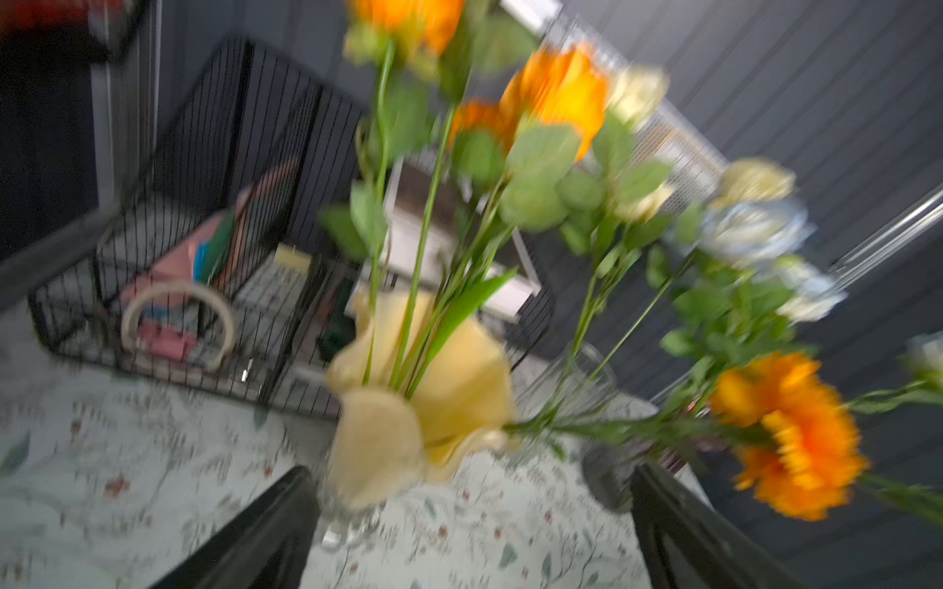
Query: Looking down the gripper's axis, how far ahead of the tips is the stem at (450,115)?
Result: 7.7 in in the pointing direction.
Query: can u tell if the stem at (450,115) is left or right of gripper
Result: Left, as far as I can tell.
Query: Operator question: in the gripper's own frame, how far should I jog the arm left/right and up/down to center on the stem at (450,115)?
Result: Move the gripper 0.6 in left and 3.5 in up.
